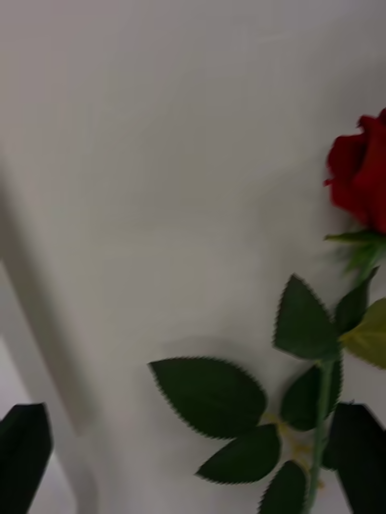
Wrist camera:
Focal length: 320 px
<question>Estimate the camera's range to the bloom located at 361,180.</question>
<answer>The bloom located at 361,180 sits about 5.8 inches away.</answer>
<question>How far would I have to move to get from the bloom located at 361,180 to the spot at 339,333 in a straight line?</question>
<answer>Just about 4.0 inches.</answer>
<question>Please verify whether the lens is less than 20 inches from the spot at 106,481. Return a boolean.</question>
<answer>true</answer>
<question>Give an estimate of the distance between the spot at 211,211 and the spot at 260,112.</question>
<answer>Around 2.6 inches, point to point.</answer>
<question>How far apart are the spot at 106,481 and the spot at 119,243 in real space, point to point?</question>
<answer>Best guess: 6.6 inches.</answer>
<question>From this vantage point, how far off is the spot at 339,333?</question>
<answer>I'd say 7.9 inches.</answer>
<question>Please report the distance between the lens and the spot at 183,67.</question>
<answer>Close to 7.2 inches.</answer>
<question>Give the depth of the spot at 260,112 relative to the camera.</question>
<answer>7.3 inches, roughly.</answer>
